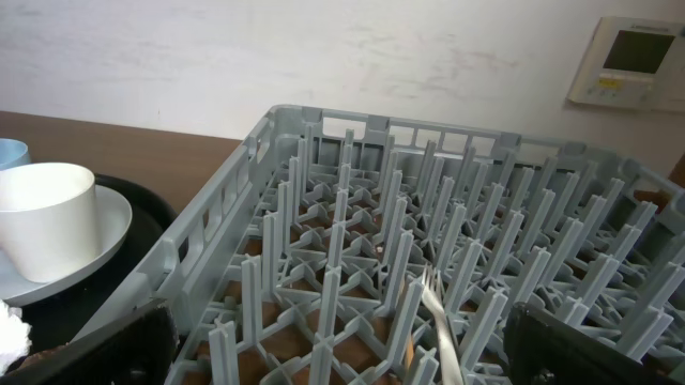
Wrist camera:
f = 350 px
The side-to-side move that centers the gripper on the blue cup at column 19, row 156 is 29 centimetres left.
For the fingers to line up with the fork at column 431, row 279, the hand should shift 9 centimetres right.
Seen from the wrist camera, the plate at column 23, row 292 is offset from the fingertips by 24 centimetres left.
The fork at column 431, row 279 sits 33 centimetres from the camera.
The approach-axis offset between the TCP and the plate at column 23, row 292 is 14 centimetres.
Projected onto the approach axis, the distance from the fingertips to the blue cup at column 19, row 156 comes to 22 centimetres.
